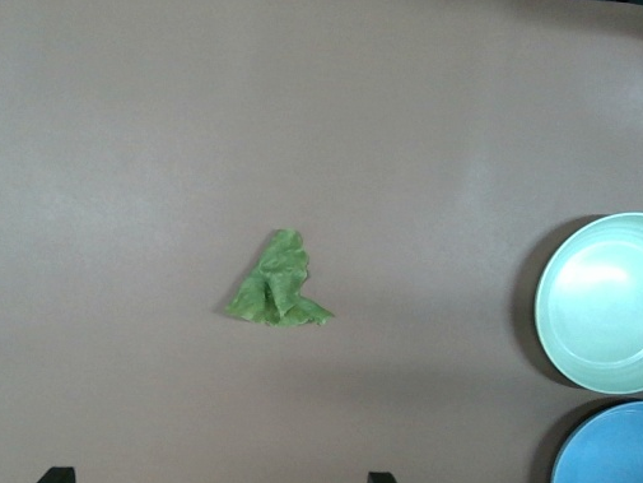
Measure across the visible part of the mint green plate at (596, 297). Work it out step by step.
True size ≈ 18.6 cm
Edges: (595, 221), (595, 390)
Size in the image = 390 - 221 = 169 px
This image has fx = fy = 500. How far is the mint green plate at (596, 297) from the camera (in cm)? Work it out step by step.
Depth = focal length × true size / size in the image = 500 × 18.6 / 169 = 55.0 cm
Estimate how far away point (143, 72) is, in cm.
51.9
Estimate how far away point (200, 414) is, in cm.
55.8
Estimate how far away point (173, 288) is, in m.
0.543
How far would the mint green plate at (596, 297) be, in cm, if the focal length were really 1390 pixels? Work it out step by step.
Depth = focal length × true size / size in the image = 1390 × 18.6 / 169 = 153.0 cm
